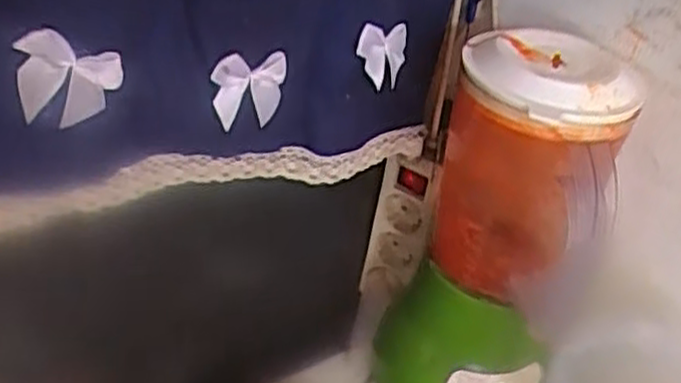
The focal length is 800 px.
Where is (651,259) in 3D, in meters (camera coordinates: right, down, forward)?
(0.224, 0.049, 0.569)

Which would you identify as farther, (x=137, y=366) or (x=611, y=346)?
(x=137, y=366)

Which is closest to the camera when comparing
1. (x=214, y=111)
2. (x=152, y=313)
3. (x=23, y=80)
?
(x=23, y=80)

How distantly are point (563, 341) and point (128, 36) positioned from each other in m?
0.36

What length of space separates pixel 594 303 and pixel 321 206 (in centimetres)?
27.6

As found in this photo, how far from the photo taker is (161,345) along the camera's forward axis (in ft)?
2.59

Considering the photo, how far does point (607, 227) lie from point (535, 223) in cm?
5.0

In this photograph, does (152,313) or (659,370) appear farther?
(152,313)

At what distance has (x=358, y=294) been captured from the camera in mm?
793

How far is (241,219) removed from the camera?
730 mm

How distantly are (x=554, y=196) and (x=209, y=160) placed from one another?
233mm

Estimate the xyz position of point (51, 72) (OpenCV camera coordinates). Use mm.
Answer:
(-140, -58, 387)

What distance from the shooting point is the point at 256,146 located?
1.746 ft

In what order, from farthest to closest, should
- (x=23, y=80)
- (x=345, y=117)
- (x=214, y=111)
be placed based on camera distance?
(x=345, y=117) > (x=214, y=111) > (x=23, y=80)

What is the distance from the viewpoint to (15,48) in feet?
1.22

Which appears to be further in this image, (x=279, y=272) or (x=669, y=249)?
(x=279, y=272)

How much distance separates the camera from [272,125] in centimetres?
51.7

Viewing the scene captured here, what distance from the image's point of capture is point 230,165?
21.25 inches

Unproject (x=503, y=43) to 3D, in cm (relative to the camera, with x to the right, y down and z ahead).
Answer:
(10.7, -9.7, 51.8)

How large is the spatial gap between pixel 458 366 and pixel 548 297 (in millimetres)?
91

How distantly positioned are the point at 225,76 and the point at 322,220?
33.9 centimetres

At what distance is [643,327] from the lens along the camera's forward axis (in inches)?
22.25

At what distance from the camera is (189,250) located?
73.3 centimetres
